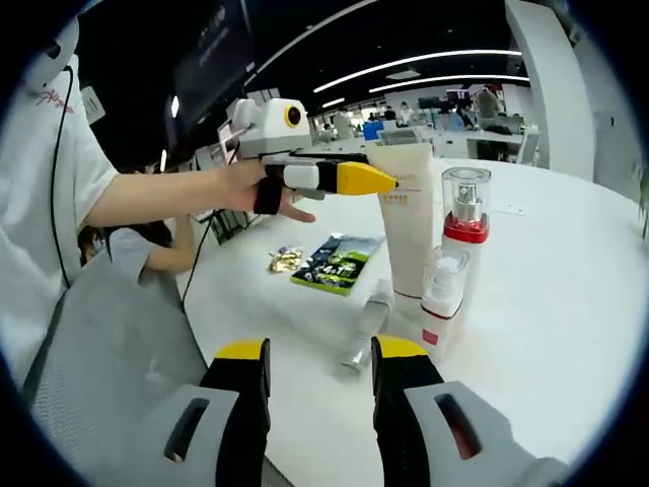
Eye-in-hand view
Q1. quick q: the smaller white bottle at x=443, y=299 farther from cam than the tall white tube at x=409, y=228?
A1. No

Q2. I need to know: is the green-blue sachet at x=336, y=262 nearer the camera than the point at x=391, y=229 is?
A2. No

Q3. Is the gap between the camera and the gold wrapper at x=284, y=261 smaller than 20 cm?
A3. No

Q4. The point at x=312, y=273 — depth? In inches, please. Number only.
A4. 14.3

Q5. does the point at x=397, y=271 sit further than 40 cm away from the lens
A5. No

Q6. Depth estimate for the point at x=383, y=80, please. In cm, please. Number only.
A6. 461.0

